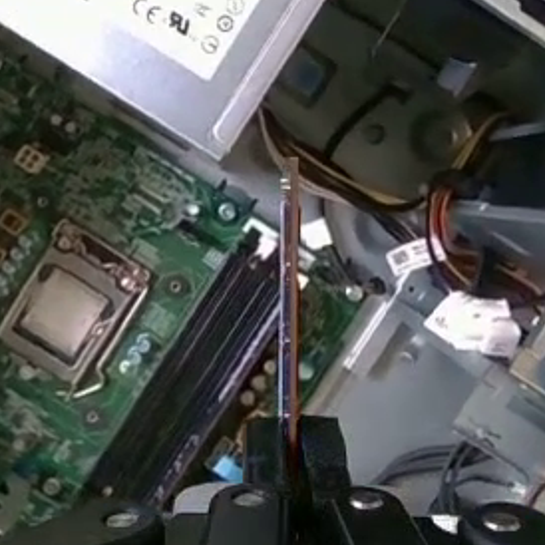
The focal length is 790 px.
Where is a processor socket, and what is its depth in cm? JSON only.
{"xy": [64, 321], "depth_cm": 37.2}
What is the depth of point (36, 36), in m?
0.231
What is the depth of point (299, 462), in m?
0.147
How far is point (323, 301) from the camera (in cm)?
37.8
